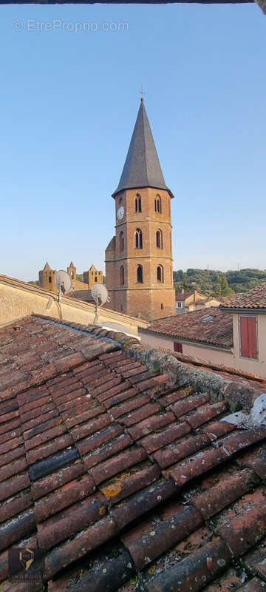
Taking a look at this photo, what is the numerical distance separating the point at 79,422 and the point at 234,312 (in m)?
10.9

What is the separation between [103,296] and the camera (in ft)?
33.0

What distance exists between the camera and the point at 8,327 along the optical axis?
324 inches

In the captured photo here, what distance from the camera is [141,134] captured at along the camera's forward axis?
3762 cm

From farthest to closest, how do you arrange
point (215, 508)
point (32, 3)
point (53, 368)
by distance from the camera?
point (53, 368)
point (32, 3)
point (215, 508)

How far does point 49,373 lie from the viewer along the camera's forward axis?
3.73 meters

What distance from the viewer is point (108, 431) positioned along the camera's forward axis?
7.13 ft

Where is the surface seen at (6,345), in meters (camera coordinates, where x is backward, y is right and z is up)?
(-6.32, -2.70, -1.06)

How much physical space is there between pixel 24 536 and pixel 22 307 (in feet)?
27.1

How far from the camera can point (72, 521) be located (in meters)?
1.43

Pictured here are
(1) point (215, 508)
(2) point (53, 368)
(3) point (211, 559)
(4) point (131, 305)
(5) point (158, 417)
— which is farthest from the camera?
(4) point (131, 305)

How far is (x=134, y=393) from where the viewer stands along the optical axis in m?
2.66

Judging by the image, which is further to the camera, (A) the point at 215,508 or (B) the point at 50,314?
(B) the point at 50,314

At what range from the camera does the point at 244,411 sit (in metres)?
2.04

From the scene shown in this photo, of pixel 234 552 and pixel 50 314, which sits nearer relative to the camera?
pixel 234 552

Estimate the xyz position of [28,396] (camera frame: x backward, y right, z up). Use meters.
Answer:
(-3.29, -1.16, -1.11)

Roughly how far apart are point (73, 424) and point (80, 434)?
0.21m

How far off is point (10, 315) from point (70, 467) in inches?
309

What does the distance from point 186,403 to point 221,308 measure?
1094 centimetres

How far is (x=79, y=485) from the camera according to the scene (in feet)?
5.53

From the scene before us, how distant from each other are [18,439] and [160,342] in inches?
616

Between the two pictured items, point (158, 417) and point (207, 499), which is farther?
point (158, 417)

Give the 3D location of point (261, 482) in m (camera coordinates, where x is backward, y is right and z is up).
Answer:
(-1.48, 0.64, -0.93)
